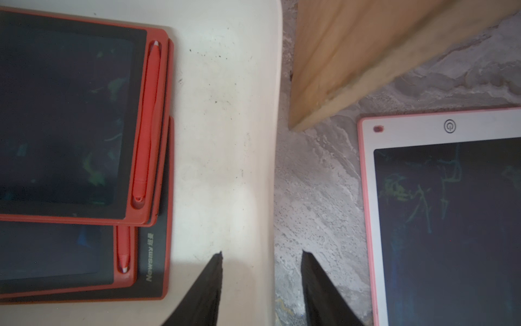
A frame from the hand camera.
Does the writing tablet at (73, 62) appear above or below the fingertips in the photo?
above
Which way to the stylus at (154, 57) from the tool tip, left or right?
left
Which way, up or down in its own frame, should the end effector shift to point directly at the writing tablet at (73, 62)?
up
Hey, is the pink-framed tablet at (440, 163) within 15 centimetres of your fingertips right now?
no
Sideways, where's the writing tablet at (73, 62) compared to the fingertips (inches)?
5.7 inches left
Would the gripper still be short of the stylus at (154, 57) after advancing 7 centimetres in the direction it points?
yes
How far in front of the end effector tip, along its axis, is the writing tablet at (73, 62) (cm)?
approximately 9.2 centimetres
